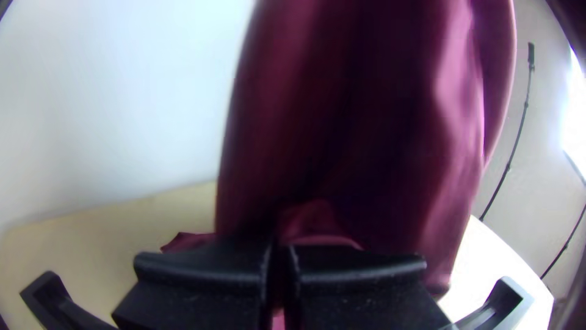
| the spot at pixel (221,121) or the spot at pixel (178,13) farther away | the spot at pixel (221,121) |
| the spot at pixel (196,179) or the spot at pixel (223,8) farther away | the spot at pixel (196,179) |
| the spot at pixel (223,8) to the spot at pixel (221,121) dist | 274 millimetres |
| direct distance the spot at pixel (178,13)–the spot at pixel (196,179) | 413 millimetres |
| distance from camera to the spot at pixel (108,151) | 381 millimetres |
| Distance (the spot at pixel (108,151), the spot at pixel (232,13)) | 428 millimetres |
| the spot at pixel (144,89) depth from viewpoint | 368 millimetres |
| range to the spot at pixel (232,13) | 370 millimetres |
